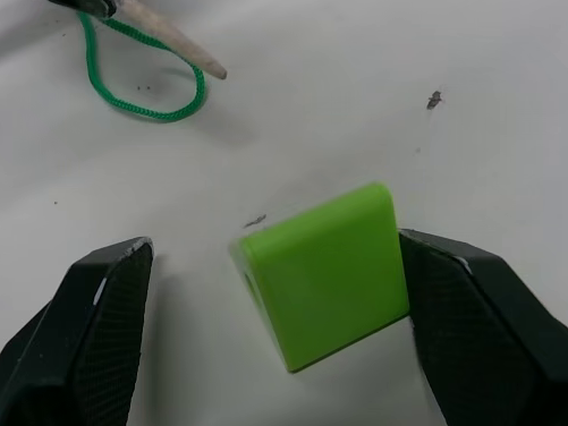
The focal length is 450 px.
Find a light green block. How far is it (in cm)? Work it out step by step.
Pixel: (322, 271)
Edge pixels: (259, 309), (398, 242)
Size in the image = sqrt((398 - 259)**2 + (309 - 242)**2) = 154 px
Physical size ~ 3.0 cm
Depth = focal length * physical size / size in the image = 450 * 3.0 / 154 = 8.8 cm
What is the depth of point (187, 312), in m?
0.100
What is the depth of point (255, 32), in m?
0.142
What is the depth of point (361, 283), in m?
0.086
